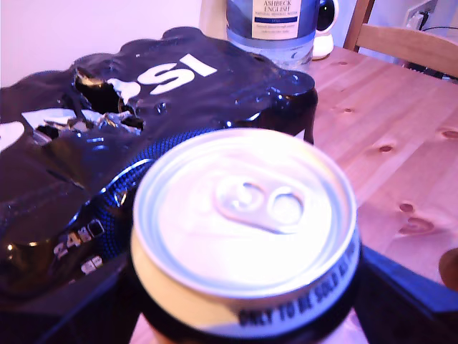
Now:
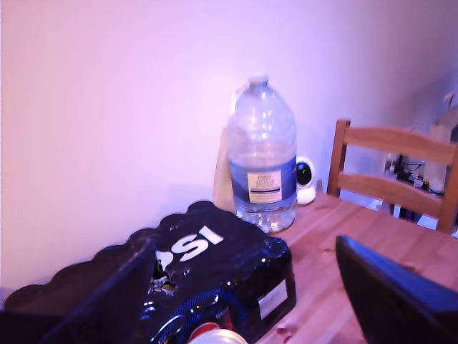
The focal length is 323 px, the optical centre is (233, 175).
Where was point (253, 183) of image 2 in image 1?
[260, 5]
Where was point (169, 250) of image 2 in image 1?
[135, 80]
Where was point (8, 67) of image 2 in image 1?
out of view
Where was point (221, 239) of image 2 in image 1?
[214, 70]
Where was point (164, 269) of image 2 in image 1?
[126, 103]
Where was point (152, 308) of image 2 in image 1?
[104, 147]
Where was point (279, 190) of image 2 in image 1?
[296, 19]
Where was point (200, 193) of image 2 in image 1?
[182, 22]
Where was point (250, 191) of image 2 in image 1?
[255, 19]
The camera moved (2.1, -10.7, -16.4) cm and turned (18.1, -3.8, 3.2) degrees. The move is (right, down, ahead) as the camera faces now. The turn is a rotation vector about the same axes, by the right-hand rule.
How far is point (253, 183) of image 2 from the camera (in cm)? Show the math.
Match in image 1: (260, 5)
Lens distortion: small
Corrected for the turn = (260, 5) rotated by (-18.1, 3.8, -3.2) degrees = (272, 118)
Shift in y = 118 − 183 = -65 px
Pixels from centre = 118 − 175 = -57 px
Depth = (focal length × move down − pixels from centre × move ahead) / shift = (323 × (-10.7) − (-57) × (-16.4)) / (-65) = (-3456.1 − 934.8) / (-65) = -4390.9 / (-65) = 67.6 cm
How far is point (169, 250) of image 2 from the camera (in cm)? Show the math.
Match in image 1: (135, 80)
Lens distortion: small
Corrected for the turn = (135, 80) rotated by (-18.1, 3.8, -3.2) degrees = (159, 190)
Shift in y = 190 − 250 = -60 px
Pixels from centre = 190 − 175 = 15 px
Depth = (focal length × move down − pixels from centre × move ahead) / shift = (323 × (-10.7) − 15 × (-16.4)) / (-60) = (-3456.1 − (-246)) / (-60) = -3210.1 / (-60) = 53.5 cm
